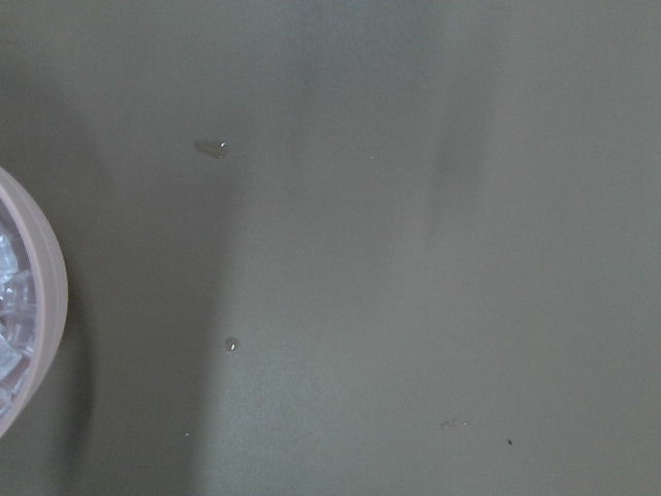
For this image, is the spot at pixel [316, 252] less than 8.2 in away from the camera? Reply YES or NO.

NO

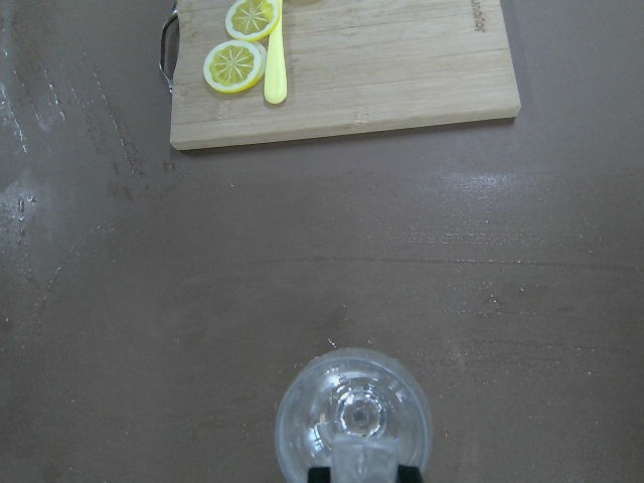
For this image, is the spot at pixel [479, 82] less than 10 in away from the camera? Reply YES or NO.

NO

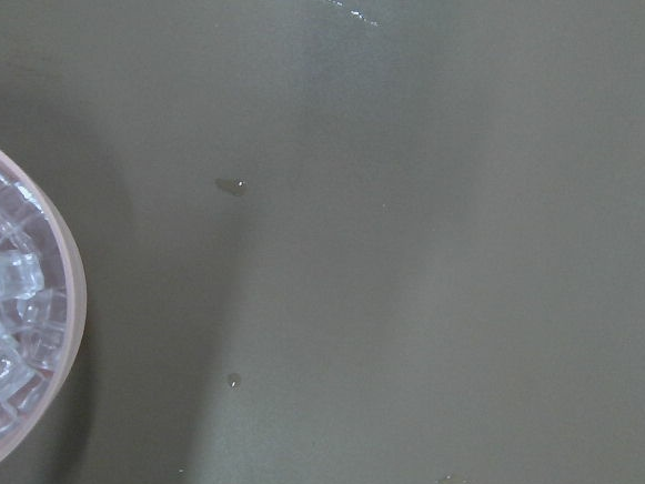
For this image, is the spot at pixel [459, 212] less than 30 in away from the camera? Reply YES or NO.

YES

